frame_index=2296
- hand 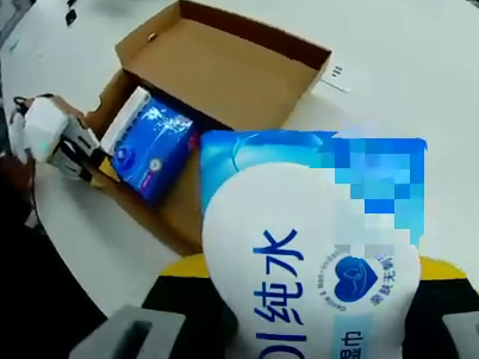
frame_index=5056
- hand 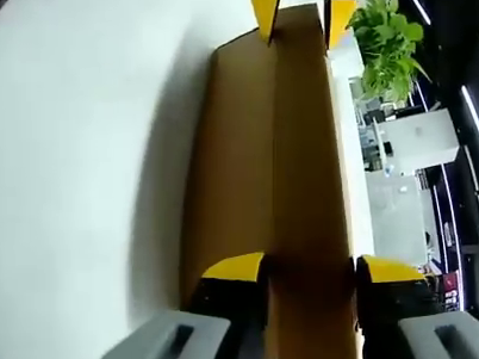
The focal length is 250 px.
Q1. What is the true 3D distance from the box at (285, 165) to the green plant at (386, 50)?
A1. They're about 66.4 cm apart.

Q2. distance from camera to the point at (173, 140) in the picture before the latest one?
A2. Its depth is about 34.2 cm.

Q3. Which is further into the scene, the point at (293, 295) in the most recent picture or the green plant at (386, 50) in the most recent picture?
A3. The green plant at (386, 50) in the most recent picture is farther.

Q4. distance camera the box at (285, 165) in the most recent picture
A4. Depth: 13.6 cm.

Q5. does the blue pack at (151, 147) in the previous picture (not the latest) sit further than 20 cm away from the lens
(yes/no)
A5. yes

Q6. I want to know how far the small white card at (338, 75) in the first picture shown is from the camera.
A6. The small white card at (338, 75) in the first picture shown sits about 38.9 cm away.

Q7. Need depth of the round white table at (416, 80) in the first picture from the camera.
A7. Looks like 36.0 cm.

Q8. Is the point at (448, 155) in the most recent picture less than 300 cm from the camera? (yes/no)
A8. no

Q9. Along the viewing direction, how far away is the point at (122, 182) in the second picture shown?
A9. 15.7 cm from the camera.

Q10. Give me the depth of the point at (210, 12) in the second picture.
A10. The point at (210, 12) in the second picture sits about 25.4 cm away.

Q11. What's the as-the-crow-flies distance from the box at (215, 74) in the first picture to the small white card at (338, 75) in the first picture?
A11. About 21.7 cm.

